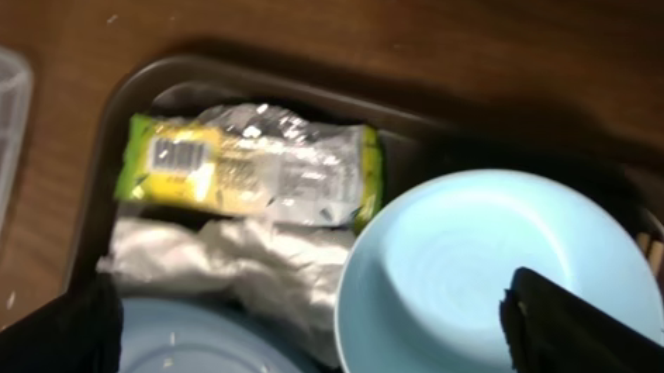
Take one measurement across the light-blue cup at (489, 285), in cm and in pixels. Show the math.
True size ~ 11.4 cm
Edges: (342, 285), (657, 285)
Size in the image = 657 - 342 = 315 px
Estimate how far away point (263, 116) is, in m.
0.224
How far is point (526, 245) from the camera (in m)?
0.212
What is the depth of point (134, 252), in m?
0.218
